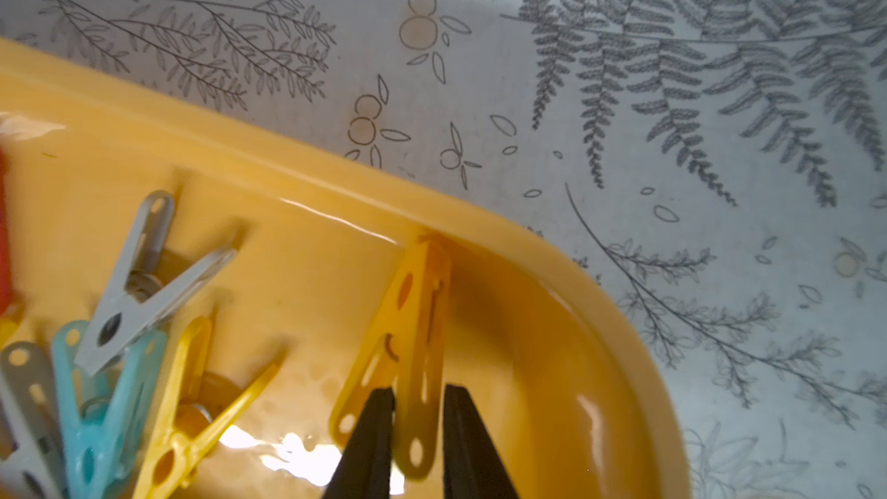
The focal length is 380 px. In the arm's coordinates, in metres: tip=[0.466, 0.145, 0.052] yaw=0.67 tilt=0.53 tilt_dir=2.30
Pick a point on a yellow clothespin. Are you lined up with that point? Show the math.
Yellow clothespin: pixel (402, 351)
Where the gripper would land: (419, 408)
Offset right in the picture ≈ -0.004 m
Offset up in the picture ≈ 0.014 m
Picture right, in the arm's axes = (cos(yaw), sin(yaw)) = (cos(0.67), sin(0.67)) = (0.784, 0.621)
Picture up, in the arm's axes = (-sin(yaw), cos(yaw)) = (-0.621, 0.784)
Move = offset right × picture right + offset up × picture up = -0.004 × (0.784, 0.621) + 0.014 × (-0.621, 0.784) = (-0.012, 0.008) m
New position = tip + move = (0.466, 0.145) + (-0.012, 0.008) = (0.454, 0.153) m
Distance to move = √((-0.012)² + 0.008²) = 0.014 m
Lined up (within 0.02 m)? 0.014 < 0.02, so yes
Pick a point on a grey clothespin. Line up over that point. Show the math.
Grey clothespin: pixel (134, 307)
Where the gripper would land: (419, 408)
Offset right in the picture ≈ -0.091 m
Offset up in the picture ≈ 0.019 m
Picture right, in the arm's axes = (cos(yaw), sin(yaw)) = (cos(0.67), sin(0.67)) = (0.784, 0.621)
Picture up, in the arm's axes = (-sin(yaw), cos(yaw)) = (-0.621, 0.784)
Move = offset right × picture right + offset up × picture up = -0.091 × (0.784, 0.621) + 0.019 × (-0.621, 0.784) = (-0.083, -0.042) m
New position = tip + move = (0.466, 0.145) + (-0.083, -0.042) = (0.383, 0.103) m
Distance to move = √((-0.083)² + (-0.042)²) = 0.093 m
Lined up to begin with (within 0.02 m)? 0.093 ≥ 0.02, so no
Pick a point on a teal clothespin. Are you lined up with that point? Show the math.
Teal clothespin: pixel (104, 423)
Where the gripper would land: (419, 408)
Offset right in the picture ≈ -0.100 m
Offset up in the picture ≈ -0.015 m
Picture right, in the arm's axes = (cos(yaw), sin(yaw)) = (cos(0.67), sin(0.67)) = (0.784, 0.621)
Picture up, in the arm's axes = (-sin(yaw), cos(yaw)) = (-0.621, 0.784)
Move = offset right × picture right + offset up × picture up = -0.100 × (0.784, 0.621) + (-0.015) × (-0.621, 0.784) = (-0.069, -0.074) m
New position = tip + move = (0.466, 0.145) + (-0.069, -0.074) = (0.397, 0.071) m
Distance to move = √((-0.069)² + (-0.074)²) = 0.101 m
Lined up (within 0.02 m)? 0.101 ≥ 0.02, so no
